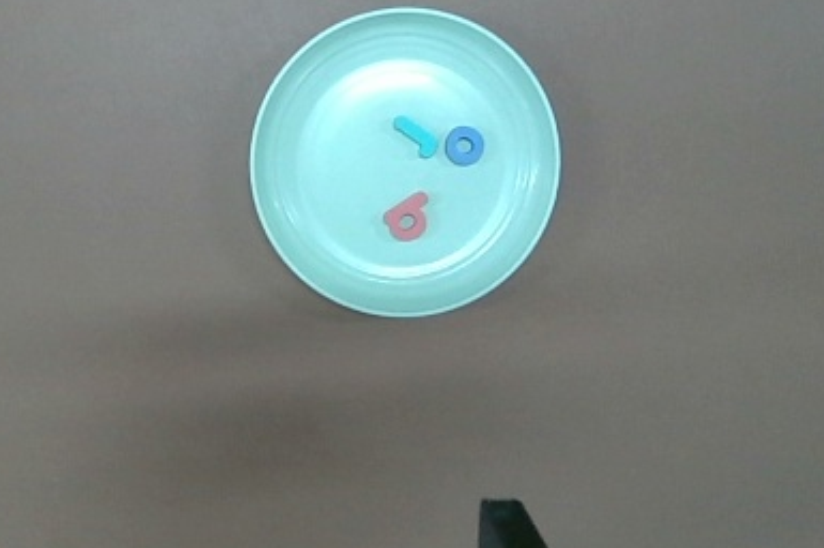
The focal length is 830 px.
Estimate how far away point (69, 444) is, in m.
0.580
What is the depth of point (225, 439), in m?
0.576
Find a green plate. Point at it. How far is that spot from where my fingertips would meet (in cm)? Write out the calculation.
Where the fingertips would meet: pixel (237, 517), depth ≈ 16.4 cm
Green plate: pixel (403, 153), depth ≈ 54.5 cm
Ahead = object depth − fingertip depth = 54.5 − 16.4 = 38.1 cm
Right of the fingertips ≈ 8.5 cm
Down from the fingertips ≈ -9.6 cm
Straight-line distance = √(ahead² + right² + down²) = √(38.1² + 8.5² + (-9.6)²) = 40.2 cm
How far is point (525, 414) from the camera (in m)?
0.568
